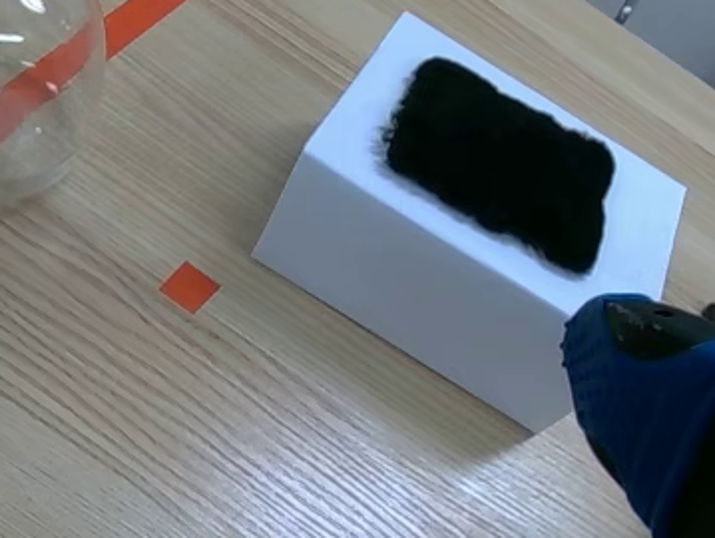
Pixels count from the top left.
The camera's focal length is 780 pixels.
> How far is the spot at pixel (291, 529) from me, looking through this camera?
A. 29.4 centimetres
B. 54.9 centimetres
A
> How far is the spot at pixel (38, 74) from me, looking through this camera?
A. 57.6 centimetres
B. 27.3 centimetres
B
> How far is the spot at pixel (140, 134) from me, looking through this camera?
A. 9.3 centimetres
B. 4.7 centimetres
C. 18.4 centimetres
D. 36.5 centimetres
D
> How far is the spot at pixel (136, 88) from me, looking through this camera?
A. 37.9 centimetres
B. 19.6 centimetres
A
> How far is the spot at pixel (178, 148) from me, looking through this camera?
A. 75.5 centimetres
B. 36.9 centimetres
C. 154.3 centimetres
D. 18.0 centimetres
B
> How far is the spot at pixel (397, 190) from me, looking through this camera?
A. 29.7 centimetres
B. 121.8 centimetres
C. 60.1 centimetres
A
